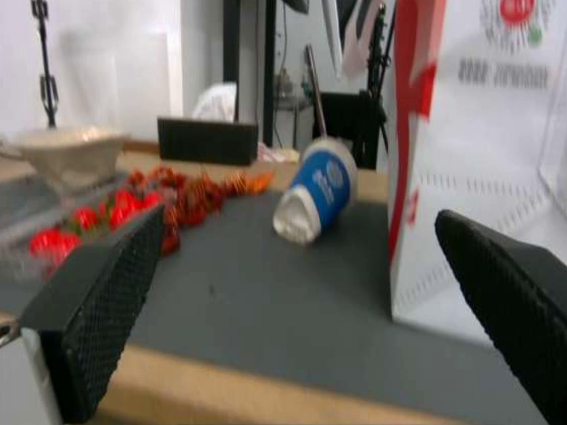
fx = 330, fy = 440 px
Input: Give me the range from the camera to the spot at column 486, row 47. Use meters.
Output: 0.229
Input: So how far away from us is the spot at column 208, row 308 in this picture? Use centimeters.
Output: 29.4
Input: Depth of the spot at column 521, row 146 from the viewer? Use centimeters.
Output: 23.5
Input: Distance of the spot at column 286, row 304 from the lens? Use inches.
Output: 12.0
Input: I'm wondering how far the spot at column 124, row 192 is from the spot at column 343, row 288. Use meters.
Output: 0.325
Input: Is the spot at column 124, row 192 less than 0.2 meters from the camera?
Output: No.
